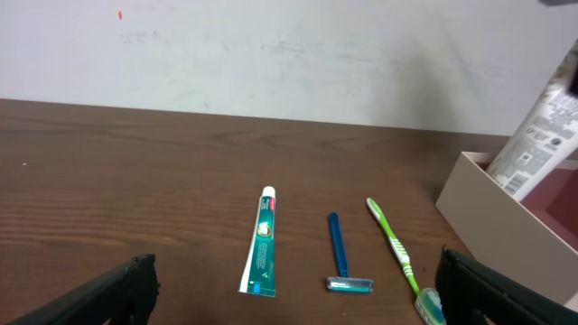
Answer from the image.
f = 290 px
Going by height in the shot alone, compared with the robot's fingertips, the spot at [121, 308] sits lower.
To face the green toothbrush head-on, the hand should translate 12 cm to the right and 16 cm down.
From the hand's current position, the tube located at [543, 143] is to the right.
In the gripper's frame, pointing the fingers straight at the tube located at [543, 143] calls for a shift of 26 cm to the right and 4 cm down.
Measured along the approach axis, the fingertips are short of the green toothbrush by 11 cm.
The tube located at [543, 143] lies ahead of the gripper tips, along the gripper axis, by 21 cm.
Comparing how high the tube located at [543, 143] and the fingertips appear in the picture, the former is higher.
